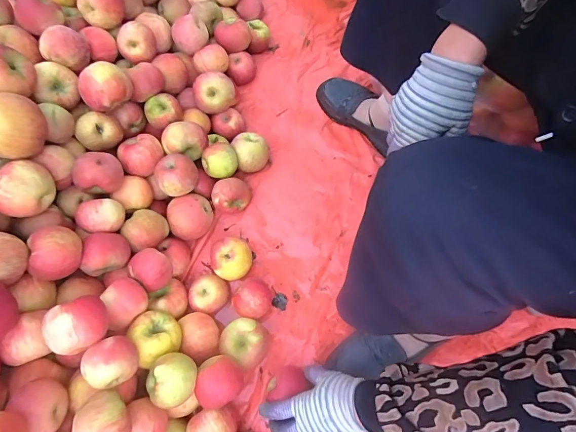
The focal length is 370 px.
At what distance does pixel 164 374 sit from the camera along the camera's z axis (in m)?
0.486

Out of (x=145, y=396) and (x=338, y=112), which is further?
(x=338, y=112)

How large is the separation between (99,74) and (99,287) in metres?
0.330

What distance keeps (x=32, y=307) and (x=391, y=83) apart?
2.053ft

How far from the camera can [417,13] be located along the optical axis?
19.62 inches

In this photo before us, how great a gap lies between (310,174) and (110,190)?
35.8 cm

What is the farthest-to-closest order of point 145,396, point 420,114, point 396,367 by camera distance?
point 145,396, point 396,367, point 420,114

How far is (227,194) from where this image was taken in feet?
2.121

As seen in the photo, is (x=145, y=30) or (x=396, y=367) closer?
(x=396, y=367)

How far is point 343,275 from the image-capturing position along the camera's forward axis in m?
0.652

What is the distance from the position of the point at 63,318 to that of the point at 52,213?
0.182 m

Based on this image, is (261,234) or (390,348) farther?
(261,234)

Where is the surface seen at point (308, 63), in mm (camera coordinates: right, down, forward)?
(45, -339, 806)

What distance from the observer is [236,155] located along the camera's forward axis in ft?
2.207

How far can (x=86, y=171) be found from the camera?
1.802ft

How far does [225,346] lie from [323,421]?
6.96 inches

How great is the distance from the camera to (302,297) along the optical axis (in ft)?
2.128

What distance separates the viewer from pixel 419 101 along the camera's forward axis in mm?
382

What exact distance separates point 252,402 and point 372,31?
605 mm

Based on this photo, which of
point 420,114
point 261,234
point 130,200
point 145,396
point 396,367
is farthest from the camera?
point 261,234

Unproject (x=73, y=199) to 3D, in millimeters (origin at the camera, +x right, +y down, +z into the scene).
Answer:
(-346, -27, 595)

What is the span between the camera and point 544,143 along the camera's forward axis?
0.384 metres

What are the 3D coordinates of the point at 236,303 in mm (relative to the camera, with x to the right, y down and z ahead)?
(-82, 140, 604)
